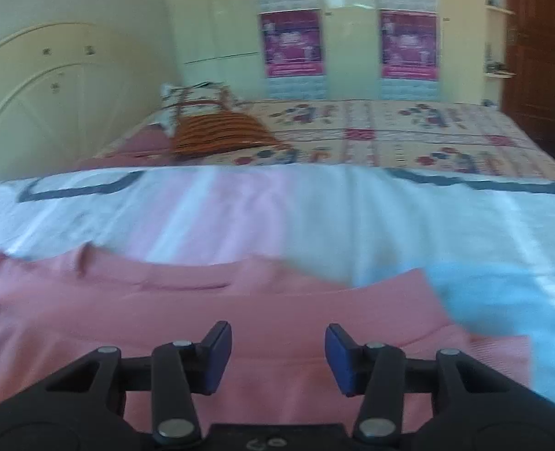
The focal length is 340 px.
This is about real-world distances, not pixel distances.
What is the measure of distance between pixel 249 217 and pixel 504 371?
0.247 m

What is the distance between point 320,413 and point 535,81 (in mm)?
3206

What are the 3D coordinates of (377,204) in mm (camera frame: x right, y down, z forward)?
(93, -21, 309)

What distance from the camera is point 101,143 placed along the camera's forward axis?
4.623 feet

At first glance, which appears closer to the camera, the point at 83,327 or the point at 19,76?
the point at 83,327

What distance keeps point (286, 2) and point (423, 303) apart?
2.191 meters

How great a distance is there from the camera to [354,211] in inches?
12.03

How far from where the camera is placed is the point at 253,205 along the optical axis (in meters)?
0.336

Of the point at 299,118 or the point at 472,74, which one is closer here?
the point at 299,118

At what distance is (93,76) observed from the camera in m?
1.295

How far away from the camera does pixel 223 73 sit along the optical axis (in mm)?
2154

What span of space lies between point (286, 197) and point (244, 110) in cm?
143.6

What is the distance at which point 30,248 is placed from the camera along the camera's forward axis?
12.83 inches

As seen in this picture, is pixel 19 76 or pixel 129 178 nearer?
pixel 129 178

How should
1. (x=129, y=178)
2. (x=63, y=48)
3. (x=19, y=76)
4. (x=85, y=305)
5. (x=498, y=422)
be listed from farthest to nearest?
(x=63, y=48), (x=19, y=76), (x=129, y=178), (x=85, y=305), (x=498, y=422)

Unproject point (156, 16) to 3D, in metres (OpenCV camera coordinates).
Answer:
(-0.766, -1.352, 1.795)

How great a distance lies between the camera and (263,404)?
0.164m

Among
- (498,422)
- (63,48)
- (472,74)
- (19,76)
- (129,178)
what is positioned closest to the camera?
(498,422)

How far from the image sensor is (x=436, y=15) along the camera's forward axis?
1.702 metres

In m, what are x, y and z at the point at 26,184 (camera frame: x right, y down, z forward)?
(-0.440, -0.081, 0.482)

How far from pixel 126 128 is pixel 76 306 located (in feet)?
5.212

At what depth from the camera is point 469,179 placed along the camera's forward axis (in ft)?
1.090

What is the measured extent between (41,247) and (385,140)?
3.815 ft
